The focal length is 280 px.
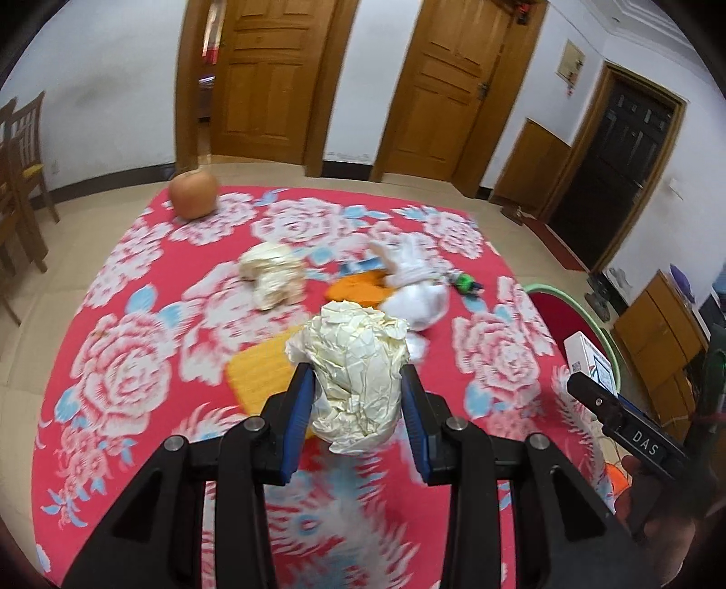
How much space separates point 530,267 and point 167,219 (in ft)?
6.257

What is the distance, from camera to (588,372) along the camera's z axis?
15.2cm

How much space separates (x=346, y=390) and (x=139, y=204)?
1769 mm

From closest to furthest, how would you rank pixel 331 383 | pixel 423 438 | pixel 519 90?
pixel 423 438 → pixel 331 383 → pixel 519 90

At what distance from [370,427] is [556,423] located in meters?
0.238

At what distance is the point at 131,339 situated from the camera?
17.9 cm

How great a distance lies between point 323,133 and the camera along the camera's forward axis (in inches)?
59.95

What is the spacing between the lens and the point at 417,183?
2058 millimetres

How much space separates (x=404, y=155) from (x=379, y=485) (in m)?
2.260

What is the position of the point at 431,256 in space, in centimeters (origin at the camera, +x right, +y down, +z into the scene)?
(9.4, -5.6, 35.5)

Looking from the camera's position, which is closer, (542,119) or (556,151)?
(542,119)

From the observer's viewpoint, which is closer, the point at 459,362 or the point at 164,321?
the point at 164,321

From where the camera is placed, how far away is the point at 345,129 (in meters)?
1.530

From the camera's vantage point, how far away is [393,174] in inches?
82.09

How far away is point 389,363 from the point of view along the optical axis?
108mm

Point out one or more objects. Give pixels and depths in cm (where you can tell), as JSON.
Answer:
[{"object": "red floral tablecloth", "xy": [113, 362]}, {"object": "small green toy", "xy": [464, 282], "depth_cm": 30.4}, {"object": "crumpled cream paper ball", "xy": [351, 362], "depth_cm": 10.7}, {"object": "round orange fruit", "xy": [193, 194], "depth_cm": 27.5}]

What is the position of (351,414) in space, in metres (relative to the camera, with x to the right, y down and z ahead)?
(-0.003, 0.046, 0.105)

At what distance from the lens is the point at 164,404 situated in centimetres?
15.5
